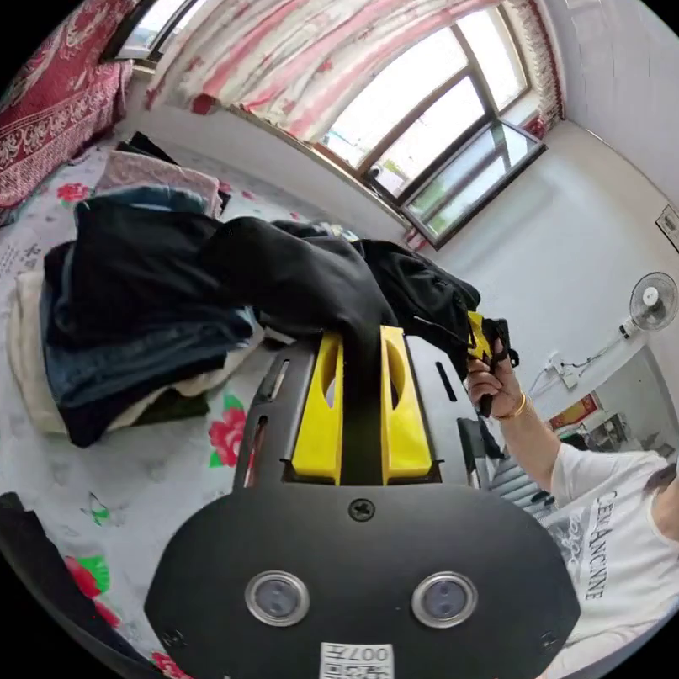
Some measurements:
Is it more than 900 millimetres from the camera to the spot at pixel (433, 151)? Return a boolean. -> True
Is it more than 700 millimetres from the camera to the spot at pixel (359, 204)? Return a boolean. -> True
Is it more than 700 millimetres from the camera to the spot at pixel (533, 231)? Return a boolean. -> True
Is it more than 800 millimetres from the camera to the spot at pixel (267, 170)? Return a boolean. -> True
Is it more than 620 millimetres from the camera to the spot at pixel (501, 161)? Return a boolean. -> True
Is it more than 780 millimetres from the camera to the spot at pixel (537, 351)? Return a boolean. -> True
